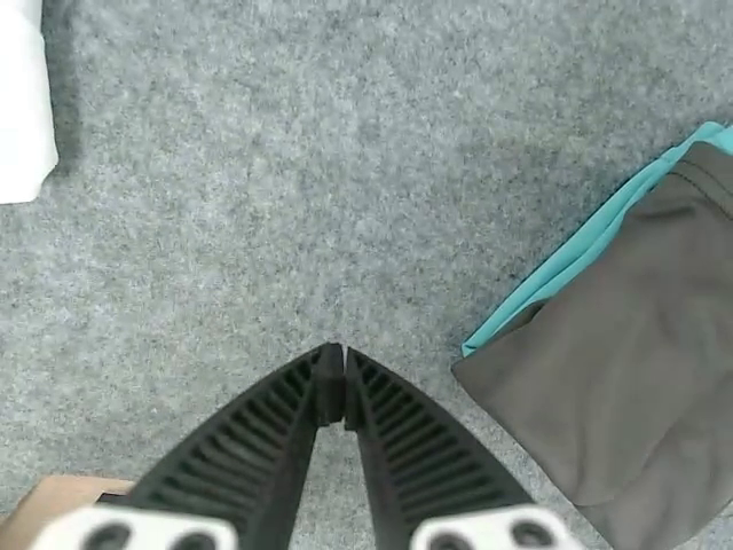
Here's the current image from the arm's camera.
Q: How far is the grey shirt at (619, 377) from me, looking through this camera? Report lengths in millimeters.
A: I'd say 240 mm.
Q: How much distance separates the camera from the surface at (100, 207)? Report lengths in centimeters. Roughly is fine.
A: That's 24 cm.
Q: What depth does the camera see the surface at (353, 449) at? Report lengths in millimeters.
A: The depth is 268 mm.
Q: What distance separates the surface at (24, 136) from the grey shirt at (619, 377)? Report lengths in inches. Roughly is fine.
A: My estimate is 11 in.
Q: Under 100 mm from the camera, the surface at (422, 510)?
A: yes
